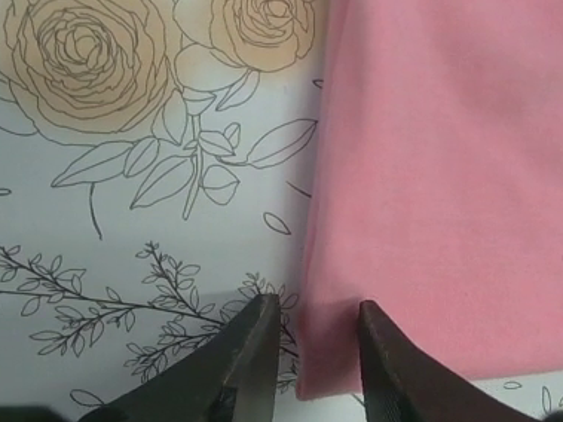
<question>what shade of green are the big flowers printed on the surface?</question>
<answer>They're not green, they're pale orange.</answer>
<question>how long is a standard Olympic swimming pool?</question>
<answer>An Olympic swimming pool is 50 metres long.</answer>
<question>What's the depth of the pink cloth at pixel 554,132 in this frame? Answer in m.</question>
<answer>The pink cloth at pixel 554,132 sits about 0.160 metres away.</answer>
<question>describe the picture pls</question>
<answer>Two dark gripper fingers are at the corner of a folded pink cloth lying on a pale surface printed with line-drawn flowers, leaves and branches.</answer>
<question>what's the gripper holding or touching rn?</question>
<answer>The gripper's fingers are at the lower left corner of a piece of pink fabric.</answer>
